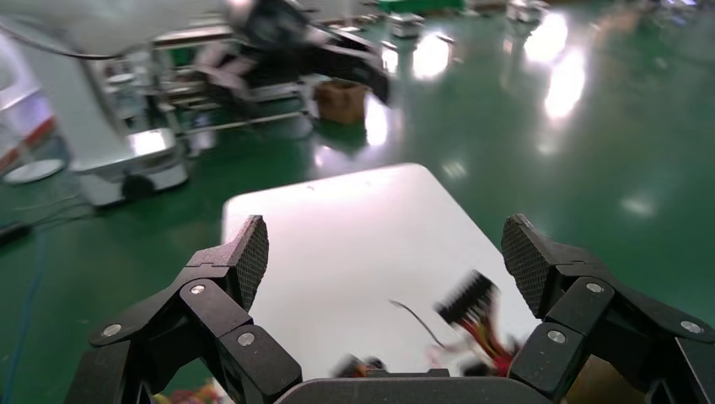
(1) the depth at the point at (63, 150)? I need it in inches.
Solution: About 113.7 in.
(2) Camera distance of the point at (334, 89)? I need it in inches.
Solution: 115.1 in.
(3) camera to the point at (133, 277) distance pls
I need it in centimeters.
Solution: Estimated at 172.8 cm.
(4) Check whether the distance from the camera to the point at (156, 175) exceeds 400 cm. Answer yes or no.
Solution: no
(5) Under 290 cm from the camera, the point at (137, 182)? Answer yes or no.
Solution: yes
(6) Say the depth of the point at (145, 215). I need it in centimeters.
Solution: Roughly 212.0 cm from the viewpoint.
